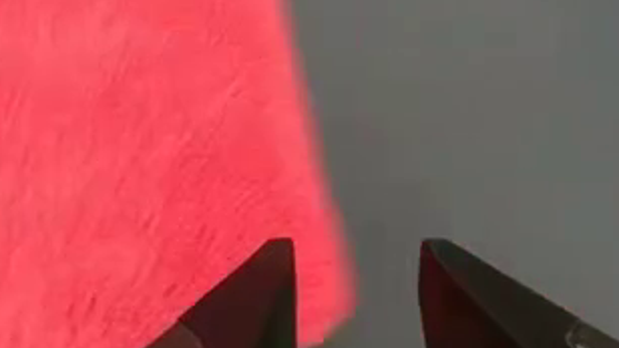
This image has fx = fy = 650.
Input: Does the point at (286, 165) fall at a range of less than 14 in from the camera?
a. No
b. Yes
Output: b
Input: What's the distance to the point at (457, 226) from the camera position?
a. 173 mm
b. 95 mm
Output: a
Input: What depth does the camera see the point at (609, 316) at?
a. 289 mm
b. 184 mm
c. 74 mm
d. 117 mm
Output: b
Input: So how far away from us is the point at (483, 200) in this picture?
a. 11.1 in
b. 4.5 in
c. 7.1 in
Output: c
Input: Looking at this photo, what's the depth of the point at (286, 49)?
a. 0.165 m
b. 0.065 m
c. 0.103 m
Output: a
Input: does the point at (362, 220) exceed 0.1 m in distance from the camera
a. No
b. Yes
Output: b
